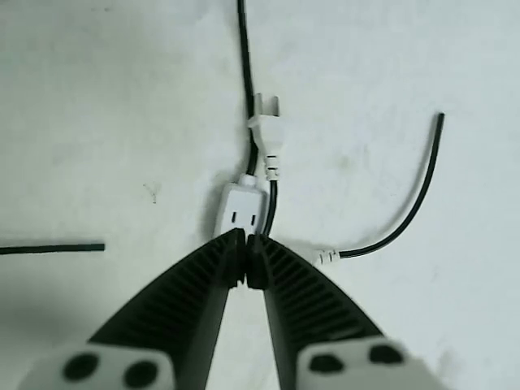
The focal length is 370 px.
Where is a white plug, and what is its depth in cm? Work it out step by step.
Position in the image: (242, 203)
Opposite edges: (220, 203), (263, 211)
Size in pixels = sqrt((263 - 220)^2 + (211 - 203)^2) = 44 px
Real size ≈ 2.8 cm
Depth = focal length * real size / size in pixels = 370 * 2.8 / 44 = 23.5 cm
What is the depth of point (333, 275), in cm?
27.0
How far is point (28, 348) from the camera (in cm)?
25.1
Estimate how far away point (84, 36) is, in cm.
22.4
